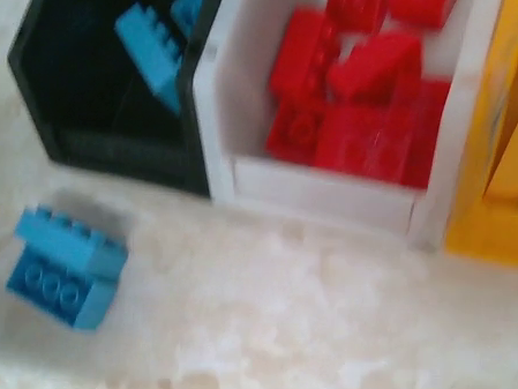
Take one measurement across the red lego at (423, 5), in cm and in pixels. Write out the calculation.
Actual span ≈ 3.5 cm
Edges: (389, 5), (453, 5)
Span in the image = 453 - 389 = 64 px
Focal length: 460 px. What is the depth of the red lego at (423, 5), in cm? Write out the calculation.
Distance from the camera = focal length * actual span / span in the image = 460 * 3.5 / 64 = 25.2 cm
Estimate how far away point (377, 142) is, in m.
0.212
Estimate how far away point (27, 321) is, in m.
0.303
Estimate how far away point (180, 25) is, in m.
0.289
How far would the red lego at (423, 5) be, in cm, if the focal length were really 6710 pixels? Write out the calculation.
Distance from the camera = focal length * actual span / span in the image = 6710 * 3.5 / 64 = 367.0 cm
